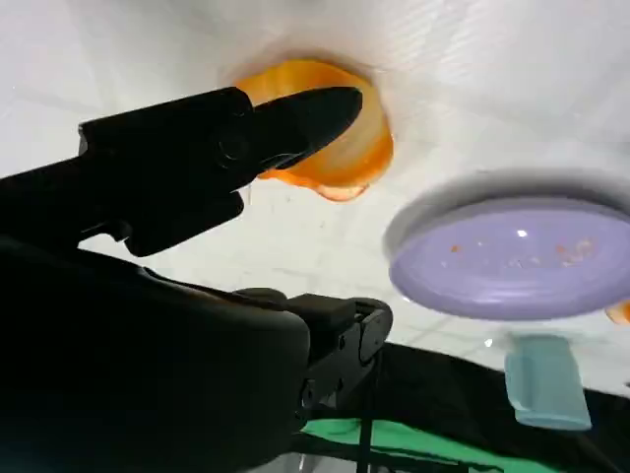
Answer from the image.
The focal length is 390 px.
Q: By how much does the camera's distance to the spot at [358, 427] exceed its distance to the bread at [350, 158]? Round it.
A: Approx. 61 cm.
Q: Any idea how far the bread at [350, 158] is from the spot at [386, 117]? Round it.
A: Approx. 4 cm.
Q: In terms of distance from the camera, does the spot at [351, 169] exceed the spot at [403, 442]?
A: No.
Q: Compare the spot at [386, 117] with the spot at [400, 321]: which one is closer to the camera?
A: The spot at [386, 117].
